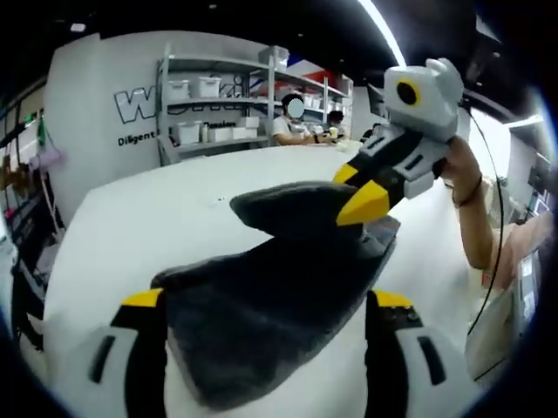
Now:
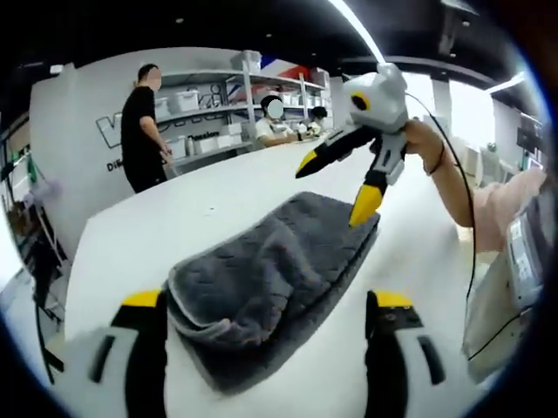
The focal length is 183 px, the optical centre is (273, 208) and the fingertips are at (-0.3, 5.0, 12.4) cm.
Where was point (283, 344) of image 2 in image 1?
[282, 365]
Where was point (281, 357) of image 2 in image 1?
[277, 377]
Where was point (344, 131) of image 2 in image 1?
[385, 139]
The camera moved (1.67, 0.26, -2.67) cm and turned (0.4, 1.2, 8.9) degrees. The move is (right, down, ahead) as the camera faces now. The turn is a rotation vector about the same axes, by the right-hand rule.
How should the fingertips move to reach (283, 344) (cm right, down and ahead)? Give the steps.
In image 1: (282, 365)
Lens distortion: too large to triangulate
Depth by eye: about 14.2 cm
Right of the camera: about 1.0 cm
Down from the camera: about 13.3 cm
From the fingertips = (right, down, depth) - fingertips = (1.0, 13.3, 14.2) - (-0.3, 5.0, 12.4) = (1.3, 8.3, 1.8) cm
Between the fingers? no
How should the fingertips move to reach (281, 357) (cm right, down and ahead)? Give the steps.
In image 1: (277, 377)
Lens distortion: too large to triangulate
Depth by eye: about 13.7 cm
Right of the camera: about 0.7 cm
Down from the camera: about 14.8 cm
From the fingertips = (right, down, depth) - fingertips = (0.7, 14.8, 13.7) - (-0.3, 5.0, 12.4) = (1.0, 9.8, 1.3) cm
Between the fingers? no
